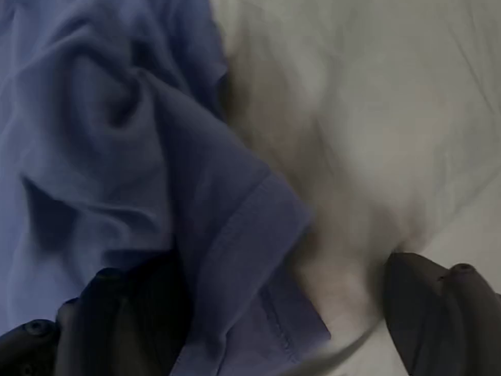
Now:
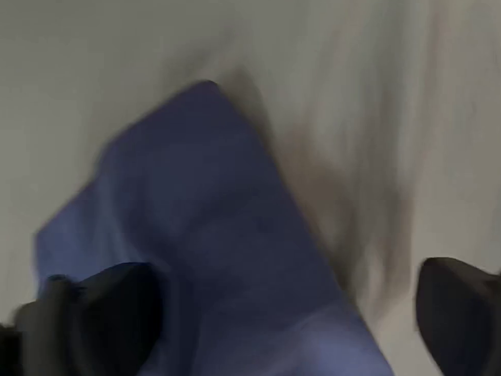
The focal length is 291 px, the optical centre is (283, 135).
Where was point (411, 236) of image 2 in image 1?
out of view
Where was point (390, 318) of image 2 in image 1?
out of view
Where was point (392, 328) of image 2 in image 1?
out of view
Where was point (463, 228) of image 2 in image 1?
out of view
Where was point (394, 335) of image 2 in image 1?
out of view
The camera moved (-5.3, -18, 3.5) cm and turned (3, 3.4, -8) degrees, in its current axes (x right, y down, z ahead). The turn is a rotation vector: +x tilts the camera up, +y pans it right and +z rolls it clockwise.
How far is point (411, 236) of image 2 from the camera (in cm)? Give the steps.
Match in image 1: out of view, so can't triangulate
Estimated depth: about 10.5 cm
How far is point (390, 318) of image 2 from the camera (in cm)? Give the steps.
Match in image 1: out of view, so can't triangulate
Estimated depth: about 9.6 cm
